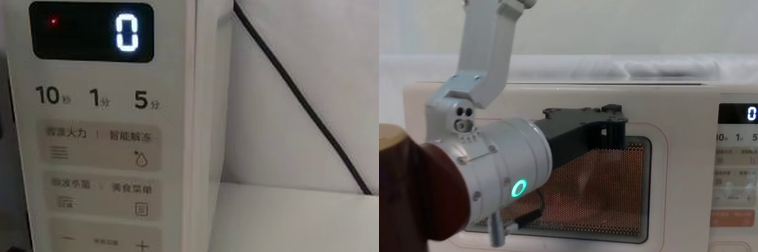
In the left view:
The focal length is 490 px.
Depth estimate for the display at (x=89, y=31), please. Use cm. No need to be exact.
Maybe 20 cm.
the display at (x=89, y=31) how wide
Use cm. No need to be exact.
I'd estimate 2 cm.
